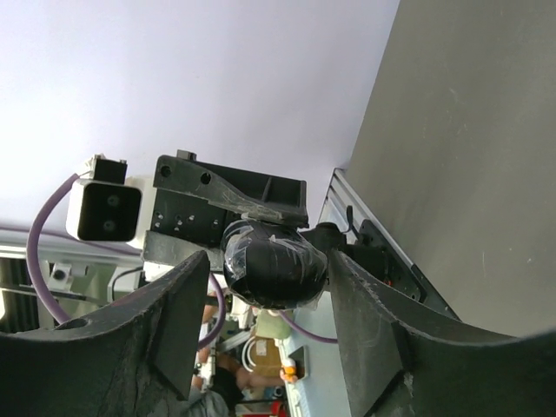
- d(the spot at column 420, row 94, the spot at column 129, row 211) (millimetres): 438
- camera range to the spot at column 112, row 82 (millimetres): 625
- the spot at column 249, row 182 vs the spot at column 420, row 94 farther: spot at column 420, row 94
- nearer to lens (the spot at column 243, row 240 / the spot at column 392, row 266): spot at column 243, row 240
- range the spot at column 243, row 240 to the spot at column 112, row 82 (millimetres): 628
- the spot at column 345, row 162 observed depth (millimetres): 769
